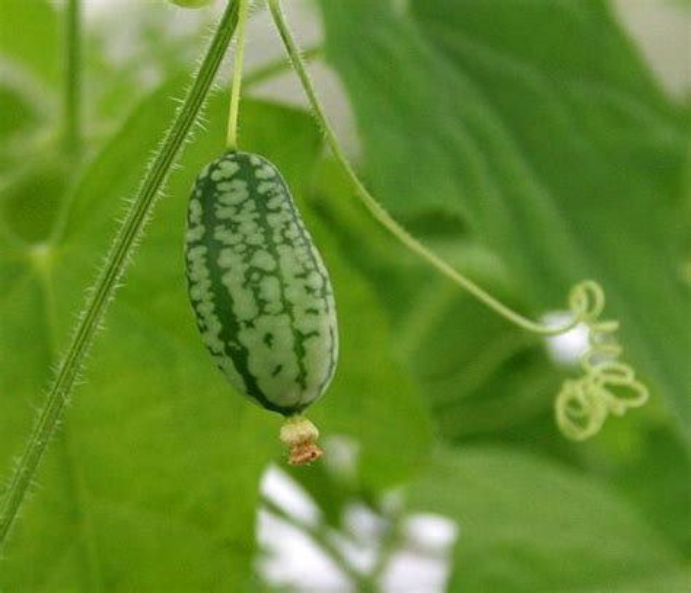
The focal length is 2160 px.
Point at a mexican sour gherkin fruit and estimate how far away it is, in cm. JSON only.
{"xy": [261, 289], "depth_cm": 19.1}
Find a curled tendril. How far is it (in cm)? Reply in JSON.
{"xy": [598, 372], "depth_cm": 24.6}
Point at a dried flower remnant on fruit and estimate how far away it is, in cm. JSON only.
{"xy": [301, 440], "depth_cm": 19.9}
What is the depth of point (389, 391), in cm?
30.9
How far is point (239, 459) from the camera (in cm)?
27.1
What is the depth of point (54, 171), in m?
0.33
